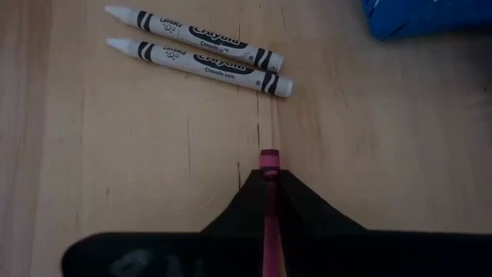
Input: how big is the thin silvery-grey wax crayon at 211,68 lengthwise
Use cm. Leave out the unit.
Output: 7.6
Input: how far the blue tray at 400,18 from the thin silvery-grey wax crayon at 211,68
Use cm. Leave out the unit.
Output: 7.8
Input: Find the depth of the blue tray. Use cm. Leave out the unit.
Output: 9.9
